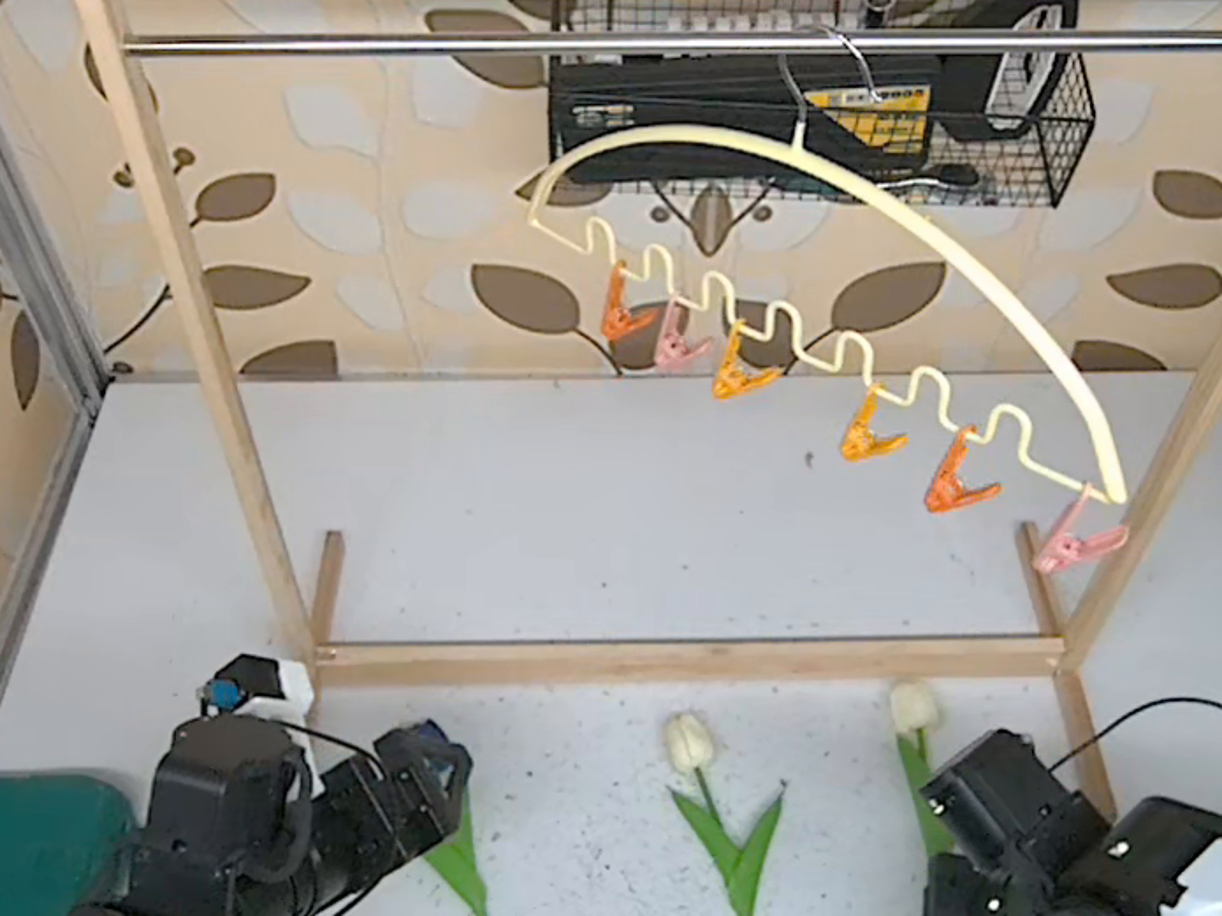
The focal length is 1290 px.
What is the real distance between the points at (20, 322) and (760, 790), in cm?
76.9
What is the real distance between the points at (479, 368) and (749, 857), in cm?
55.9
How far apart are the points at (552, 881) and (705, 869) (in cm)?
11.0
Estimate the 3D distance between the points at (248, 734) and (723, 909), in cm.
41.3
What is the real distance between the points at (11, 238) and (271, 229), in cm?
22.4
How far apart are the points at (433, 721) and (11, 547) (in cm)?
45.3
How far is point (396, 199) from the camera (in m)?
1.104
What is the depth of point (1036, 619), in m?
1.054
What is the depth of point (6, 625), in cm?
111.9
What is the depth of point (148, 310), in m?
1.214
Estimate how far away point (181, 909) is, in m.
0.598
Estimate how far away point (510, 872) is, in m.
0.929
